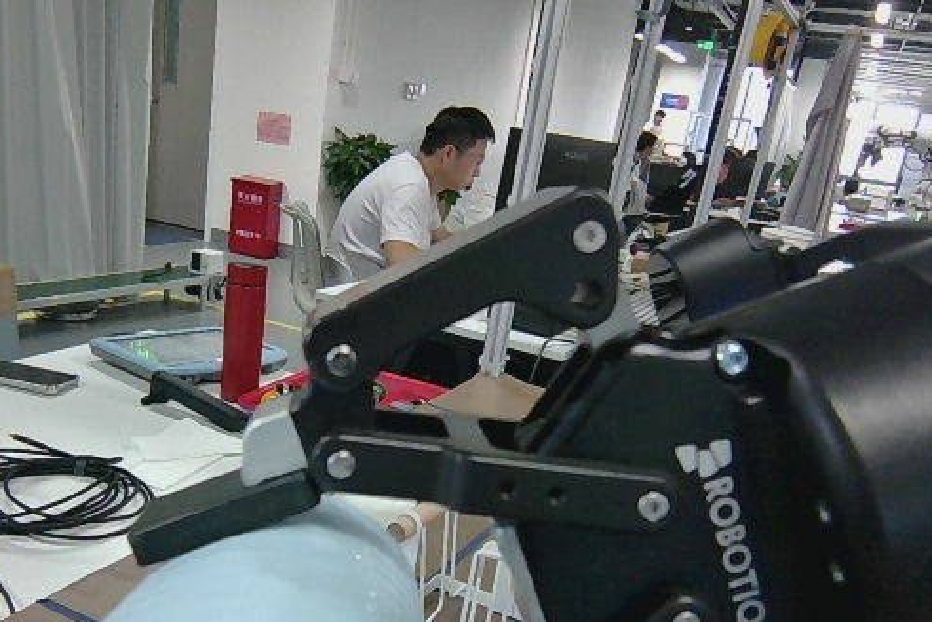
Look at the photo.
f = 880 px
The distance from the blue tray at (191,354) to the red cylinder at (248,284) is 0.221 m.
